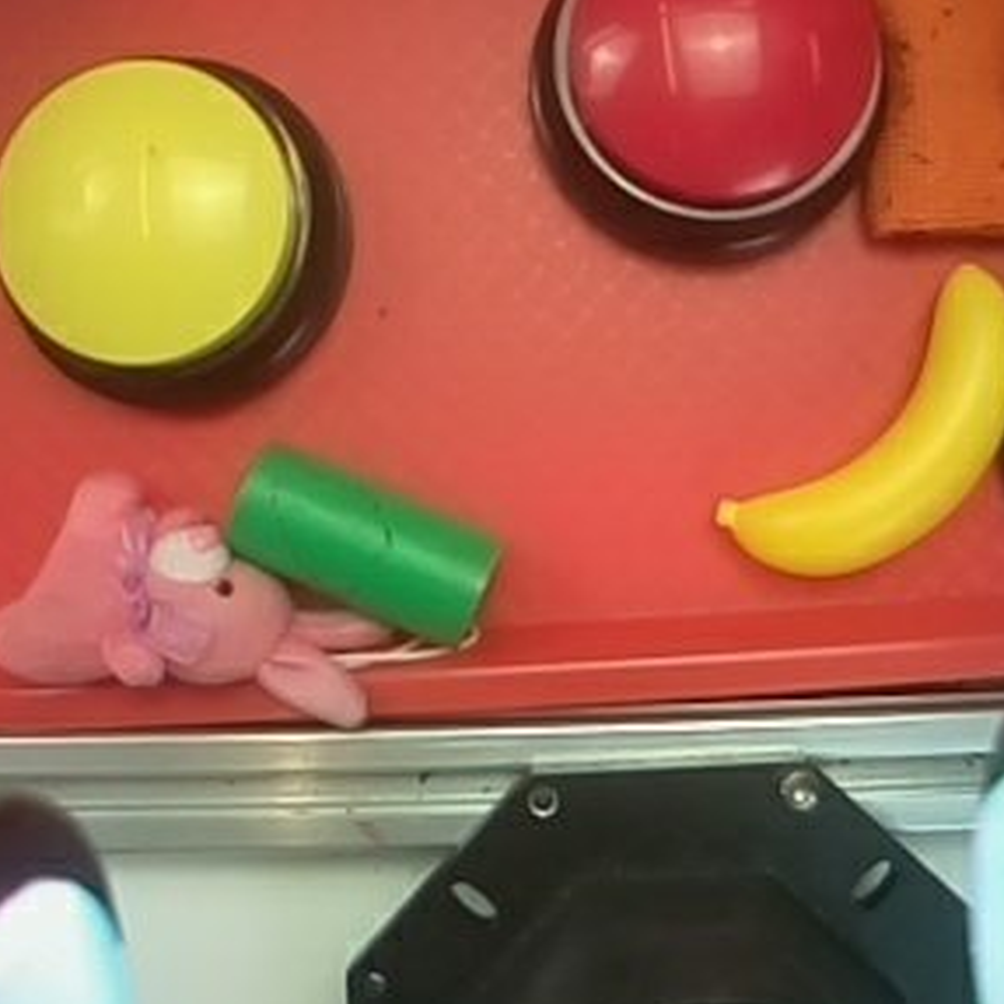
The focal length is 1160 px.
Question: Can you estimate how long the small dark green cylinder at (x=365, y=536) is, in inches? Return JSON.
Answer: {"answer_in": 2.3}

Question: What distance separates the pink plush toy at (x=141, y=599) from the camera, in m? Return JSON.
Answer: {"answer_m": 0.258}

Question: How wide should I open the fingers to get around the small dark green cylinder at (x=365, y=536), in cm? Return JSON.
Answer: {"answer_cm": 2.9}

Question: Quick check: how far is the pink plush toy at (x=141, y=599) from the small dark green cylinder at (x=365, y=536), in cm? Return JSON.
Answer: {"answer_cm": 5.3}

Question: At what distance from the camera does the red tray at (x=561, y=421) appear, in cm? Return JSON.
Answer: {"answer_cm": 28.3}

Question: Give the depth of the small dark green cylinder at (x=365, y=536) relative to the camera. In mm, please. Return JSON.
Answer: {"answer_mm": 255}

